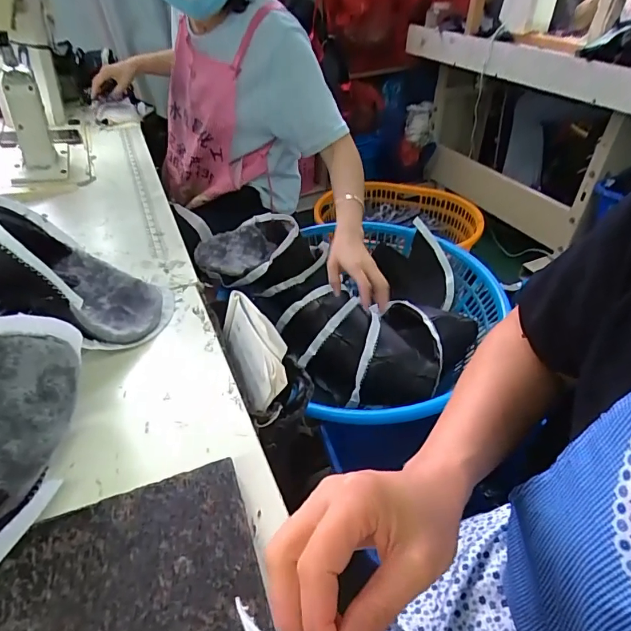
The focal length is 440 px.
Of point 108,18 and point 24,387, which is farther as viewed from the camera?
point 108,18

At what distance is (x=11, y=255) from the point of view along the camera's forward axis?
1.400 ft

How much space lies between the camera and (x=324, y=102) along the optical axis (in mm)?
774

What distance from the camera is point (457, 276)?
914 mm

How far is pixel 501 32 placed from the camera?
61.50 inches

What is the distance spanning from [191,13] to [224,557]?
0.801 m

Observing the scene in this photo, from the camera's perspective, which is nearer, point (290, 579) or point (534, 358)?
point (290, 579)

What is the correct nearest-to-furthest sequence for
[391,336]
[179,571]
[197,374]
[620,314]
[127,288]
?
[620,314] → [179,571] → [197,374] → [127,288] → [391,336]

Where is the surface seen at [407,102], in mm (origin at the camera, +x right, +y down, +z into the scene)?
(372, -860, 1772)

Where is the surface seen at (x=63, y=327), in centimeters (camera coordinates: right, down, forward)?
(-22.0, 1.1, 38.4)

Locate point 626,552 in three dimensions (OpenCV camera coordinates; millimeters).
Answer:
(156, 119, 221)

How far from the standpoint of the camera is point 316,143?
2.708ft

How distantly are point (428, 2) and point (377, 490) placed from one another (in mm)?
2318

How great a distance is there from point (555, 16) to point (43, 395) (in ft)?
6.972

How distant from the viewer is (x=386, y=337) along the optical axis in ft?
2.440

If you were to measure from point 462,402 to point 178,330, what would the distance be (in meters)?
0.332

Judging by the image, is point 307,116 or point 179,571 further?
point 307,116

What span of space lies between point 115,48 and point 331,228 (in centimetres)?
145.9

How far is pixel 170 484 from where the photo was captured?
0.358 metres

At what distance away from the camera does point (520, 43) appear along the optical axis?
1.575 m

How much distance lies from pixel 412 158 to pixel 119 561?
6.524 ft

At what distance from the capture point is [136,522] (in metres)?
0.336

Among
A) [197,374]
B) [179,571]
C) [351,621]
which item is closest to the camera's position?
[351,621]
